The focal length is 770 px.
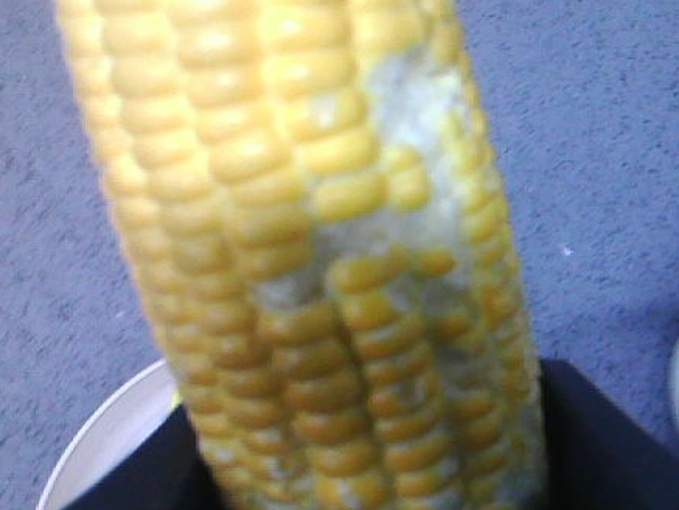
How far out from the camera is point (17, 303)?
40.9 centimetres

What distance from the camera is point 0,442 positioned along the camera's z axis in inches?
15.07

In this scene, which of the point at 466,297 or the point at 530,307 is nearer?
the point at 466,297

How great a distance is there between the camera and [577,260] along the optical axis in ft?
1.264

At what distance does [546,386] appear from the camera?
4.00 inches

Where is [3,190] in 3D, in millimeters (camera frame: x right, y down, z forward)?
(-184, -36, 435)

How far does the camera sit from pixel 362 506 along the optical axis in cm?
8.5

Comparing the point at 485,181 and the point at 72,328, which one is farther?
the point at 72,328

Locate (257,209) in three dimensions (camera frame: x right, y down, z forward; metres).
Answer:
(-0.008, -0.004, 0.075)

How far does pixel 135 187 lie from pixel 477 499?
5.1 cm

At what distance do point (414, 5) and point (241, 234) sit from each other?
1.12 inches

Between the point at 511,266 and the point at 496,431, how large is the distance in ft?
0.063

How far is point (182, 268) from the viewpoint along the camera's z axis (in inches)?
3.14

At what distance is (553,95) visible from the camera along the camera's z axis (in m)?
0.423

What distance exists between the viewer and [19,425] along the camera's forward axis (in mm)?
385

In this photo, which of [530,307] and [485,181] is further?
[530,307]

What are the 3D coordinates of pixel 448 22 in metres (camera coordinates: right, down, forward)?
(0.012, -0.025, 0.081)

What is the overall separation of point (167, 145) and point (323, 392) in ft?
0.098

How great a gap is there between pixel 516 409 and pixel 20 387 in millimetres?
353

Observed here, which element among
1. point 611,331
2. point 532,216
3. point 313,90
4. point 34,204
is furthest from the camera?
point 34,204

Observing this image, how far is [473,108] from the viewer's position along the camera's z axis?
0.084 metres

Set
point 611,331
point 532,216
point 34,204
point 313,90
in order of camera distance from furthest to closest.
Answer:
point 34,204 > point 532,216 > point 611,331 > point 313,90
